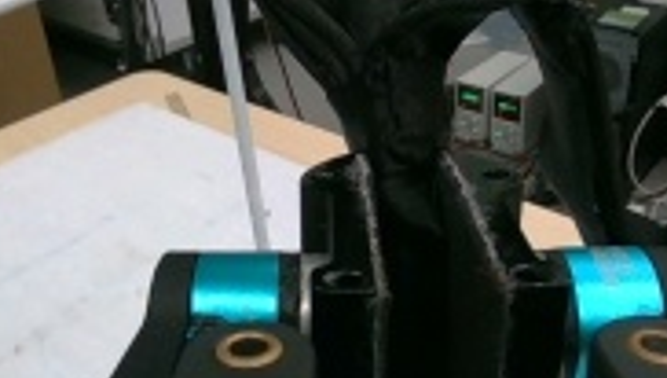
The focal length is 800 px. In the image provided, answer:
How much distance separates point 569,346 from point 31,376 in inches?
13.45

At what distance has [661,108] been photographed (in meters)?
1.61

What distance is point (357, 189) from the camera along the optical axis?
97 millimetres

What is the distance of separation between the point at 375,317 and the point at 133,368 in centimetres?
2.4

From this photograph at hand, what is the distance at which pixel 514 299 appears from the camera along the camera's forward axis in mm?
80

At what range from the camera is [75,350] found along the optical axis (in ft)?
1.26

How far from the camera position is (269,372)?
0.07 meters

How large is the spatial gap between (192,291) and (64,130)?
60.0 centimetres

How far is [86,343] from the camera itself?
390 millimetres

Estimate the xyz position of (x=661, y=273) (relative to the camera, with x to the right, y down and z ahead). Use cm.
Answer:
(3.5, 0.9, 8.5)

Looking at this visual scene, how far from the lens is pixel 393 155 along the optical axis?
10.4cm

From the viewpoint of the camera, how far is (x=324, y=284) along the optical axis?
3.28 inches

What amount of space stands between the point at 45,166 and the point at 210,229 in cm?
15.8

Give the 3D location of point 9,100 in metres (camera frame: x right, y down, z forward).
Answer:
(-0.842, -0.228, 2.052)

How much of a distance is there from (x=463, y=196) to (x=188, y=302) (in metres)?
0.03

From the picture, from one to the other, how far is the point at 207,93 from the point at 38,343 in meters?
0.33

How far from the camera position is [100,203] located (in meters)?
0.51

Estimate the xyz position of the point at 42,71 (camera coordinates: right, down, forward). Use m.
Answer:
(-0.772, -0.310, 2.097)
